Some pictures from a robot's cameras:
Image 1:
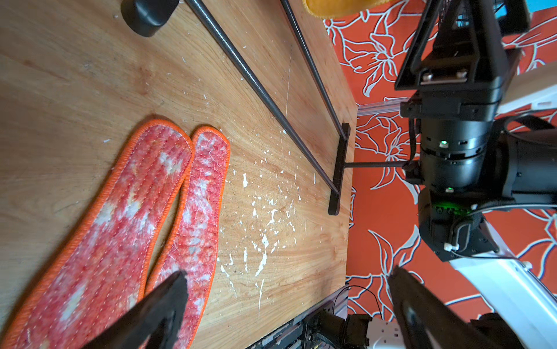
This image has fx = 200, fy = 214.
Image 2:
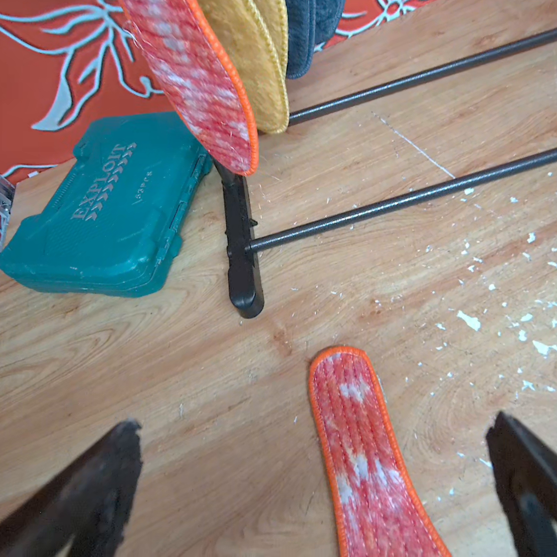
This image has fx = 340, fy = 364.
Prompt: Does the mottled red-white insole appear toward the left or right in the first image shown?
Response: left

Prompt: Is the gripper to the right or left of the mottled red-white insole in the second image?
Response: left

